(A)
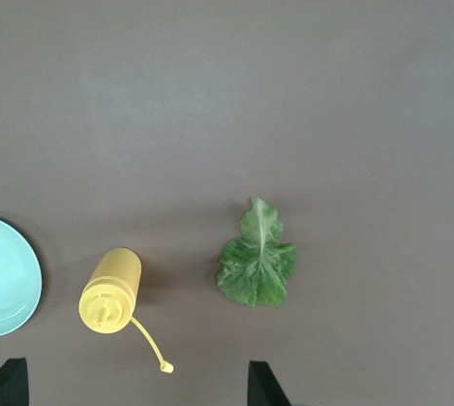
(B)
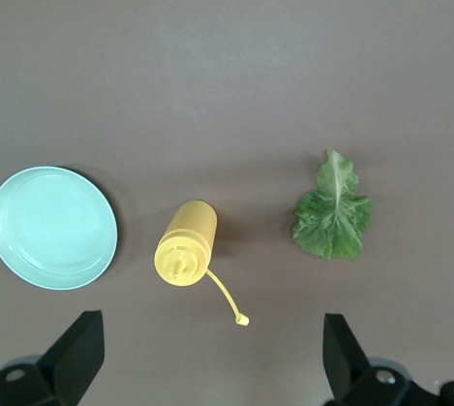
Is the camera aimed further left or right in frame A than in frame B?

right

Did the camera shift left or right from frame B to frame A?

right

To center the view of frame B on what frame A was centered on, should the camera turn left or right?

right

